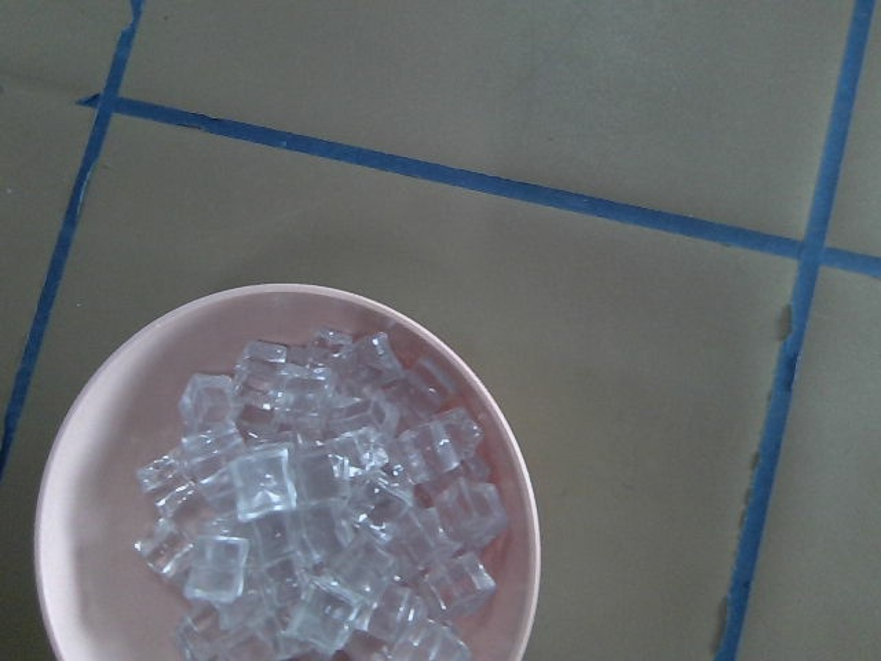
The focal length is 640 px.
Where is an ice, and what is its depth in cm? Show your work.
Position in the image: (215, 579)
Edge pixels: (191, 564), (243, 572)
Apparent span = √((243 - 191)² + (572 - 564)²) = 53 px
True span ≈ 2.3 cm
Distance from the camera = focal length × true span / apparent span = 640 × 2.3 / 53 = 27.8 cm
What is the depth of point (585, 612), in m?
0.326
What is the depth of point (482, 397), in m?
0.242
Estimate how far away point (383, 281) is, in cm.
35.4
